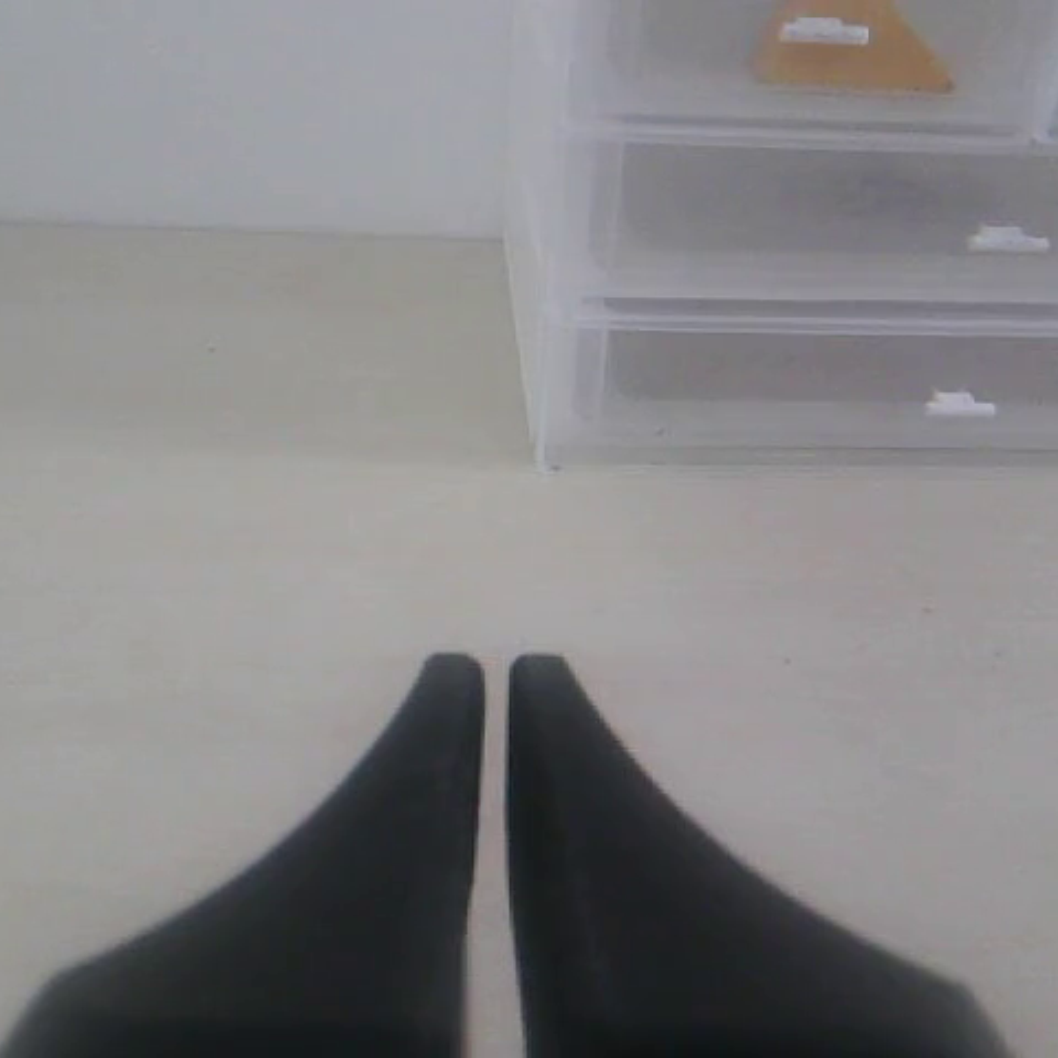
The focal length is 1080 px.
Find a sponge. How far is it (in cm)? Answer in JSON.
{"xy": [851, 51], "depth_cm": 38.1}
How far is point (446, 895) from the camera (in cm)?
6.8
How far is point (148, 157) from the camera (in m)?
0.601
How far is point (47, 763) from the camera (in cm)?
33.4
